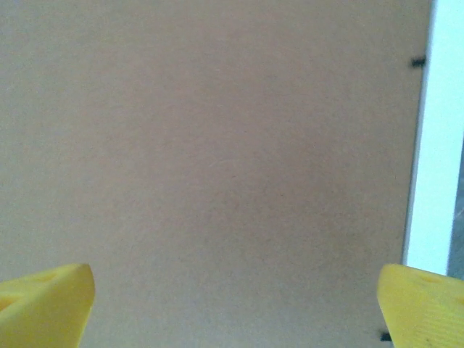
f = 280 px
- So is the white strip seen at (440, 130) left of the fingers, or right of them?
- right
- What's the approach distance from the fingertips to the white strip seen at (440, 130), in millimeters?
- 78 mm
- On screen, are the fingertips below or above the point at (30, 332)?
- above
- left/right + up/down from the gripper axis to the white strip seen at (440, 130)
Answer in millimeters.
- 111 mm right; 26 mm up
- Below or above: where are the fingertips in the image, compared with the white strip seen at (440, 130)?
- below
